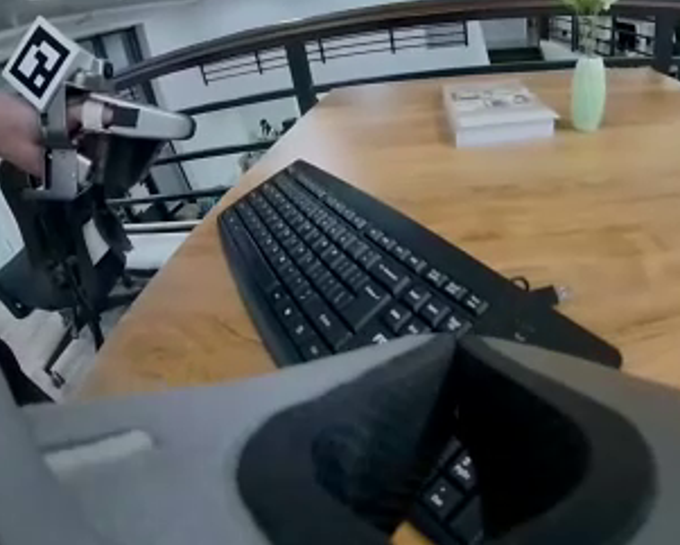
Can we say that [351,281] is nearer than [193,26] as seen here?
Yes

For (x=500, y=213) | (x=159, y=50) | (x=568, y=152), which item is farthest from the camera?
(x=159, y=50)

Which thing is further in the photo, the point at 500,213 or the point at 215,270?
the point at 215,270

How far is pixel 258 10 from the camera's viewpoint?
16.982 ft

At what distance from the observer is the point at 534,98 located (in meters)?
0.487

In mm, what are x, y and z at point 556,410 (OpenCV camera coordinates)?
(45, 34, 67)

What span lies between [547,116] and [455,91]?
0.237 meters

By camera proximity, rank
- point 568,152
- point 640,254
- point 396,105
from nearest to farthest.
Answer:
point 640,254
point 568,152
point 396,105

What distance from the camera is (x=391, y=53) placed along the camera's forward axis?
5.031 metres

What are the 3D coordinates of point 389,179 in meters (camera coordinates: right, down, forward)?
(0.065, -0.125, 0.458)

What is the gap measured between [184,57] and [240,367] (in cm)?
127.2

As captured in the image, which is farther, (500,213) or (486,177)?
(486,177)

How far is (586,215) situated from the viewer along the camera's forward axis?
295 mm

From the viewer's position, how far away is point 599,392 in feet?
0.220

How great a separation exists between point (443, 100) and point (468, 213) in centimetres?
43.5

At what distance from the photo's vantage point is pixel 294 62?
1042mm

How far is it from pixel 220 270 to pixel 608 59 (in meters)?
1.208

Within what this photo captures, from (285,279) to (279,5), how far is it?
666.5 cm

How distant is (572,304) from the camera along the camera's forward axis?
23.6 cm

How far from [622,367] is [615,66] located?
112.3 cm

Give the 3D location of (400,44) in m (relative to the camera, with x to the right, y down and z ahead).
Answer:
(0.841, -3.868, 4.958)

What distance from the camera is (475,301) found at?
0.222 meters

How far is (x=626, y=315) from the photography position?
20.9 cm
